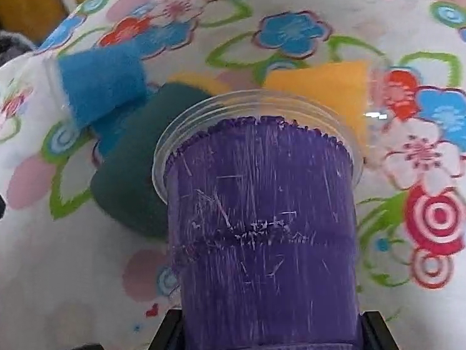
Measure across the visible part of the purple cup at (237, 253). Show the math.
Physical span ≈ 5.3 cm
Endpoints: (169, 257), (356, 248)
Span in the image = √((356 − 169)² + (257 − 248)²) = 187 px
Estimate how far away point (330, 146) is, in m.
0.108
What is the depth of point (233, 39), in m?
0.357
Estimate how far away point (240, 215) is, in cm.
9.7
